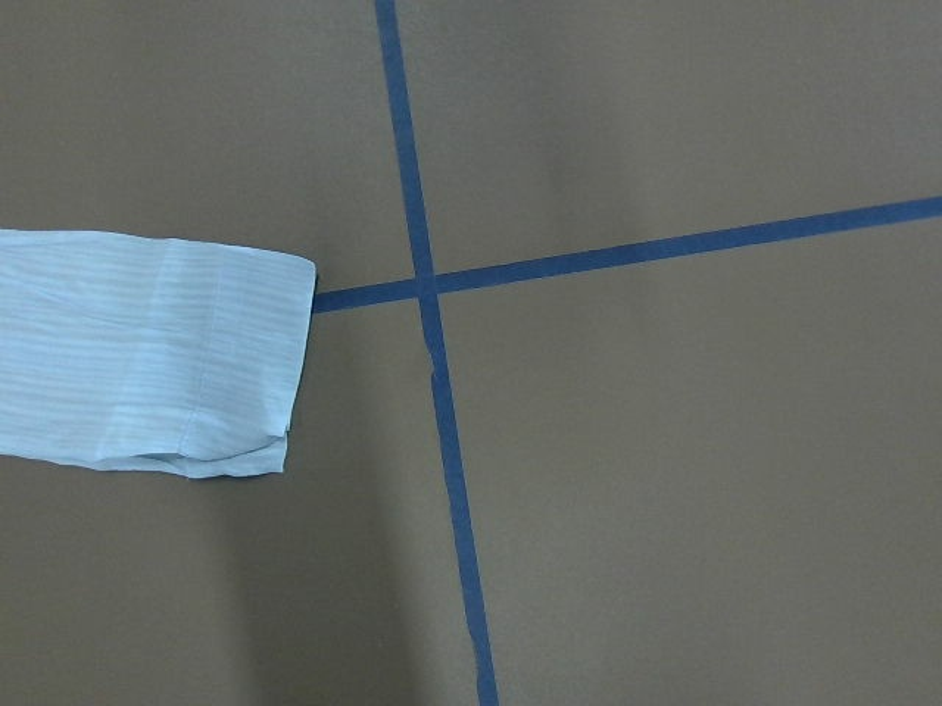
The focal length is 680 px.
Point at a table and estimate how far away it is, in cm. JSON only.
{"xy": [222, 589], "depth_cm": 35.6}
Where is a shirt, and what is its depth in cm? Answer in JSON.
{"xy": [131, 353], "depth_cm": 35.2}
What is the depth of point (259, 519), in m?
0.355
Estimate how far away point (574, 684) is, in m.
0.353
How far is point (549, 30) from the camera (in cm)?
35.0
